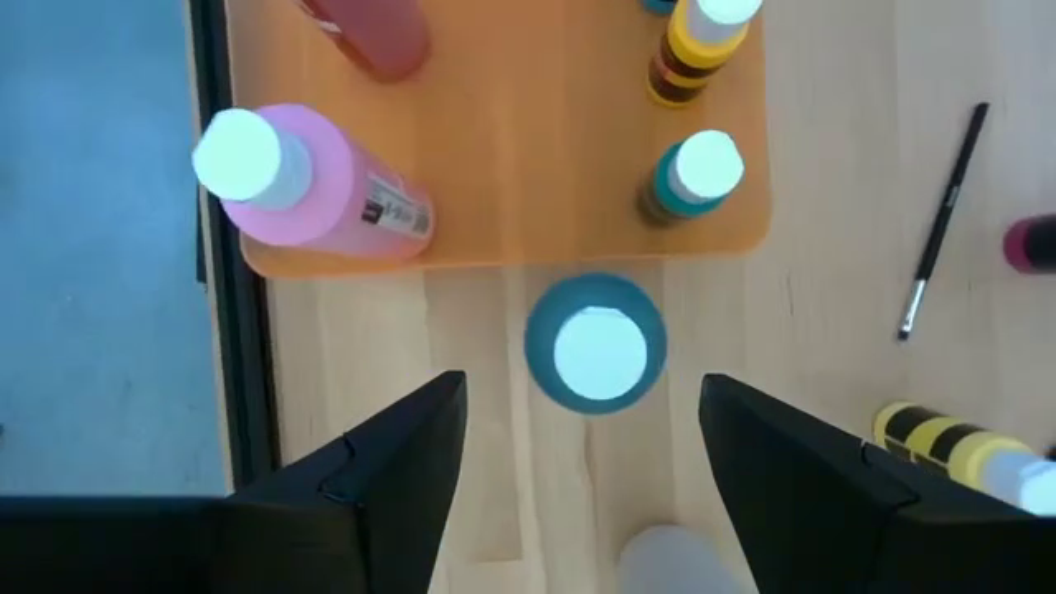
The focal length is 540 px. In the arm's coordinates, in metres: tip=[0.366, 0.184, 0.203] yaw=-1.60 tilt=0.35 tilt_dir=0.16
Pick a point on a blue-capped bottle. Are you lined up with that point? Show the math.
Blue-capped bottle: at (596, 344)
Spot straight below the gripper: (579, 367)
Offset right in the picture ≈ 0.005 m
Offset up in the picture ≈ 0.006 m
Picture right, in the arm's axes = (cos(yaw), sin(yaw)) = (cos(-1.60), sin(-1.60)) = (-0.029, -1.000)
Picture up, in the arm's axes = (-sin(yaw), cos(yaw)) = (1.000, -0.029)
Move = offset right × picture right + offset up × picture up = 0.005 × (-0.029, -1.000) + 0.006 × (1.000, -0.029) = (0.006, -0.005) m
New position = tip + move = (0.366, 0.184) + (0.006, -0.005) = (0.372, 0.179) m
Length of the move = √(0.006² + (-0.005)²) = 0.008 m
Lined up (within 0.02 m)? 0.008 < 0.02, so yes
